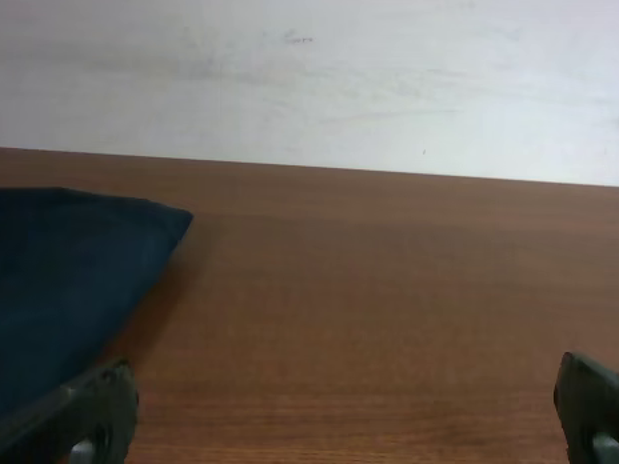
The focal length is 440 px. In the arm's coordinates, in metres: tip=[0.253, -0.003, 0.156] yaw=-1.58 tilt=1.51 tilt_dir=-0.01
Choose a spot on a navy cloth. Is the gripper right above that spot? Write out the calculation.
Navy cloth: at (6, 326)
Going straight down, the gripper lands: below the picture
Offset right in the picture ≈ -0.197 m
Offset up in the picture ≈ 0.127 m
Picture right, in the arm's axes = (cos(yaw), sin(yaw)) = (cos(-1.58), sin(-1.58)) = (-0.009, -1.000)
Picture up, in the arm's axes = (-sin(yaw), cos(yaw)) = (1.000, -0.009)
Move = offset right × picture right + offset up × picture up = -0.197 × (-0.009, -1.000) + 0.127 × (1.000, -0.009) = (0.129, 0.196) m
Target = tip + move = (0.253, -0.003) + (0.129, 0.196) = (0.382, 0.193) m
Distance to move = √(0.129² + 0.196²) = 0.235 m
Lined up (within 0.02 m)? 0.235 ≥ 0.02, so no
